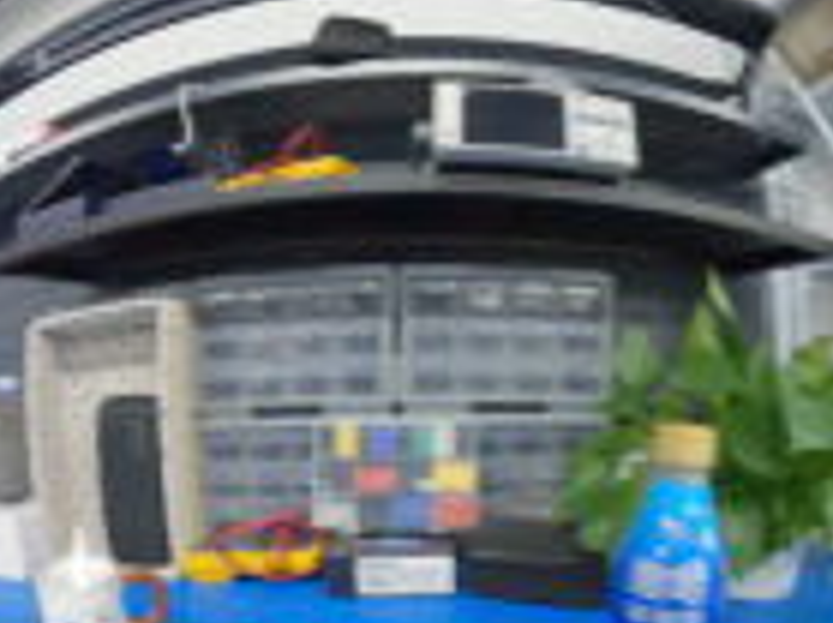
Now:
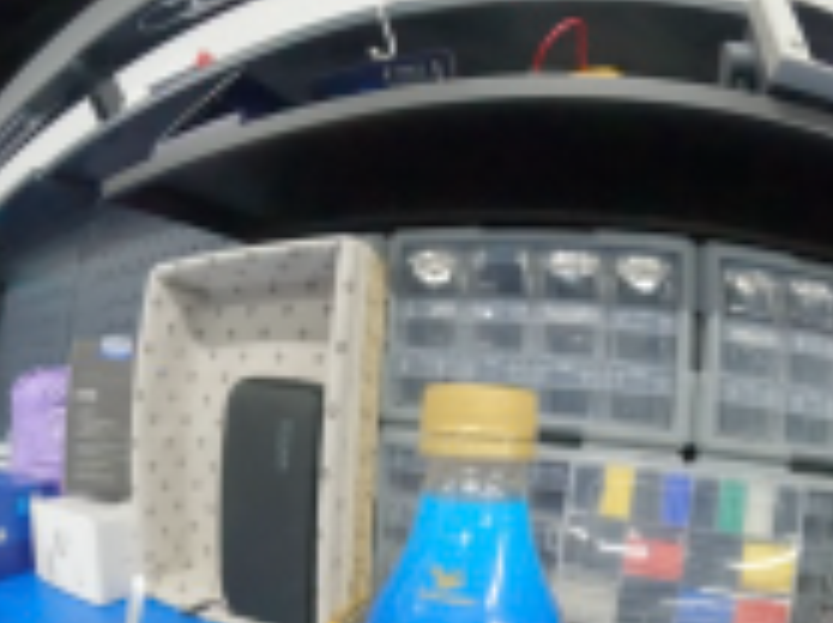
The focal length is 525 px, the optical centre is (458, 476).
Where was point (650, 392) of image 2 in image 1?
[365, 373]
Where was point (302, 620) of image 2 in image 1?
[162, 556]
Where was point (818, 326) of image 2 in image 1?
[490, 312]
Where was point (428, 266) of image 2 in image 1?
[217, 304]
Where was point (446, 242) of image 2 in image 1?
[228, 285]
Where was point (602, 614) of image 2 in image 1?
[346, 519]
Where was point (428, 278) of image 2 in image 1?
[218, 312]
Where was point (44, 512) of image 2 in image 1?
out of view
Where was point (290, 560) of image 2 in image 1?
[150, 516]
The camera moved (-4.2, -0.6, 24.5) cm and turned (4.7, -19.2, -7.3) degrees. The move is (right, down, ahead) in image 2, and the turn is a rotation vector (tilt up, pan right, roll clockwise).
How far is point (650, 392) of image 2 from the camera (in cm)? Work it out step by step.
Match in image 1: (365, 373)
Lens distortion: too large to triangulate
Depth ≈ 41.5 cm
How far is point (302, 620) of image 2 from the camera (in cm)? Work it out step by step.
Match in image 1: (162, 556)
Lens distortion: too large to triangulate
Depth ≈ 42.8 cm
